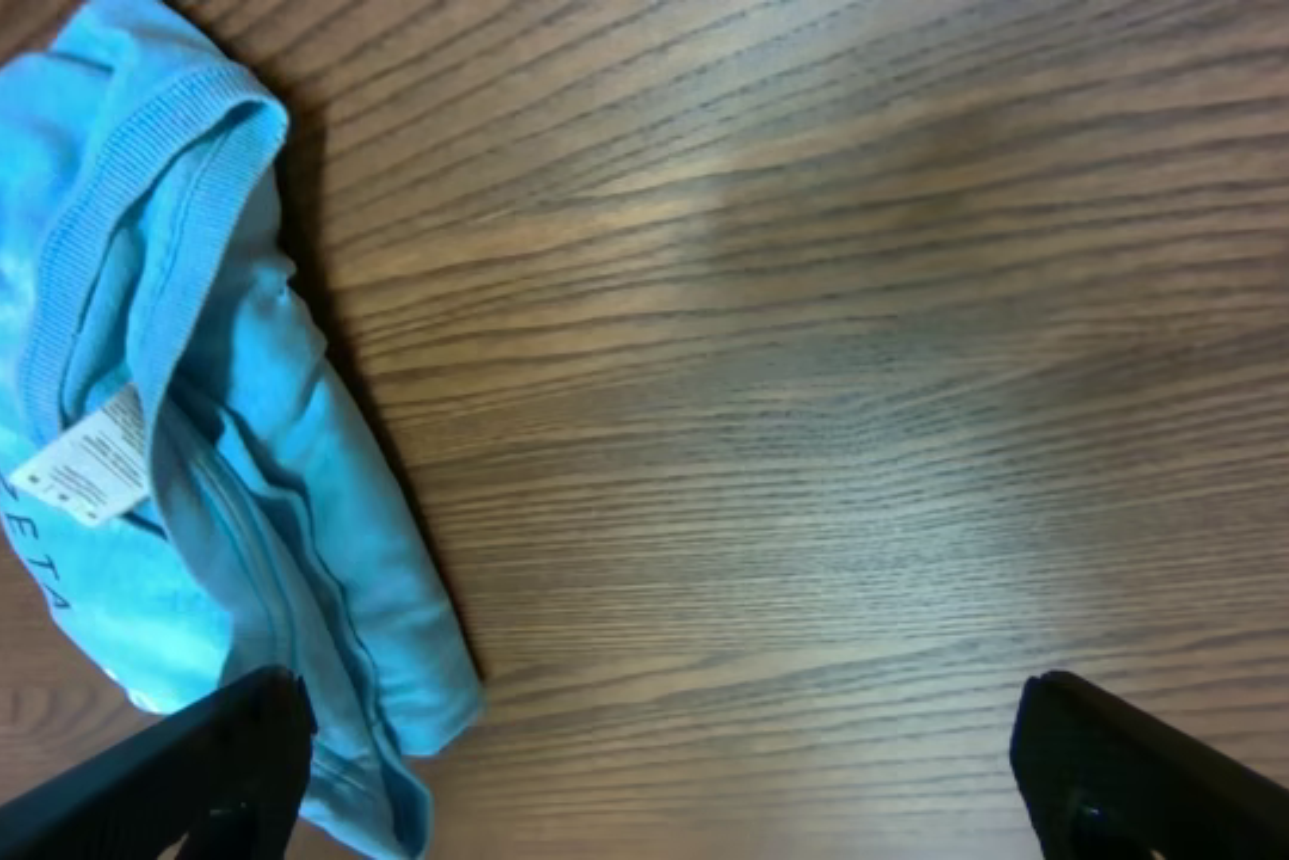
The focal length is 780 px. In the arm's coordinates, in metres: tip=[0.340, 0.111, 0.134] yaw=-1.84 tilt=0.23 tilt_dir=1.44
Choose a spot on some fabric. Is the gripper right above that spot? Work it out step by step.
Fabric: at (99, 273)
Where the gripper would land: (780, 334)
Offset right in the image ≈ -0.171 m
Offset up in the image ≈ 0.020 m
Image right, in the arm's axes = (cos(yaw), sin(yaw)) = (cos(-1.84), sin(-1.84)) = (-0.266, -0.964)
Image up, in the arm's axes = (-sin(yaw), cos(yaw)) = (0.964, -0.266)
Move = offset right * image right + offset up * image up = -0.171 * (-0.266, -0.964) + 0.020 * (0.964, -0.266) = (0.065, 0.160) m
Target = tip + move = (0.340, 0.111) + (0.065, 0.160) = (0.405, 0.271) m
Distance to move = sqrt(0.065^2 + 0.160^2) = 0.173 m
Lined up (within 0.02 m)? 0.173 >= 0.02, so no
